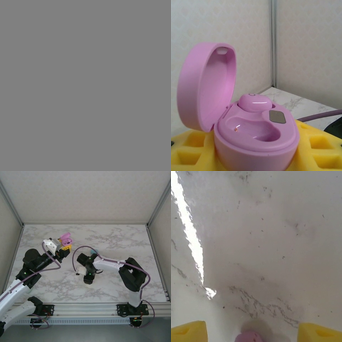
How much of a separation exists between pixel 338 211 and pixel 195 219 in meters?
0.063

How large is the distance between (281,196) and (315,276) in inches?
1.59

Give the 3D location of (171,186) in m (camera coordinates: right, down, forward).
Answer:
(-0.037, -0.031, 0.092)

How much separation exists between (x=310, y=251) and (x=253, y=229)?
0.027 metres

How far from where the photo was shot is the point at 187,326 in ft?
0.271

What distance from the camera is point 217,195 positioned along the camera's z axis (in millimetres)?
92

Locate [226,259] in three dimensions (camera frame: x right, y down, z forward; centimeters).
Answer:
(-1.5, 0.2, 10.3)

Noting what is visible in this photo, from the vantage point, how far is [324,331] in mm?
81

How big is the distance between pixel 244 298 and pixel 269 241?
0.109ft

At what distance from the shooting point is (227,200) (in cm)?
9.3

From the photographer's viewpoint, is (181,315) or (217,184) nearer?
(217,184)

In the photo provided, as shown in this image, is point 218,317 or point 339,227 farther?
point 218,317

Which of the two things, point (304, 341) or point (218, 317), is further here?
point (218, 317)

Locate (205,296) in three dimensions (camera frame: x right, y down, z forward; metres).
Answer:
(-0.026, 0.021, 0.112)

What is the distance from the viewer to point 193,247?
102 millimetres

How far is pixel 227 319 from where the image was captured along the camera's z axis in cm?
11.6

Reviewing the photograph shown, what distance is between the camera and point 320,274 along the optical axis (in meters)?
0.102

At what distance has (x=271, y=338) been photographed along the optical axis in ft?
0.390

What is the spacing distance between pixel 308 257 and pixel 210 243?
4.6 centimetres

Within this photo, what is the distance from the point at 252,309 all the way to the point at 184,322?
0.040 metres

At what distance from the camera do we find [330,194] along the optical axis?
8.9cm
